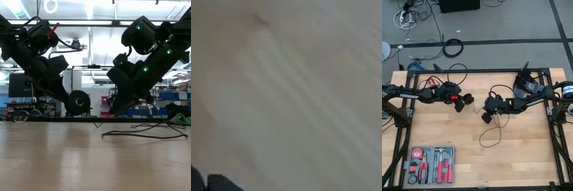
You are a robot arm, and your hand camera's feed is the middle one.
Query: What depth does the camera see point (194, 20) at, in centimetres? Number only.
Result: 17.6
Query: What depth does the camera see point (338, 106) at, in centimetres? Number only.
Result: 16.5
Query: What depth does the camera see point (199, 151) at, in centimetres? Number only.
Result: 14.8
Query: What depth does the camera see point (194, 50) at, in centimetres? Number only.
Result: 16.8
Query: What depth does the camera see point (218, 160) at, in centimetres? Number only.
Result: 14.7
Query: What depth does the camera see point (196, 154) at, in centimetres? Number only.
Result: 14.7
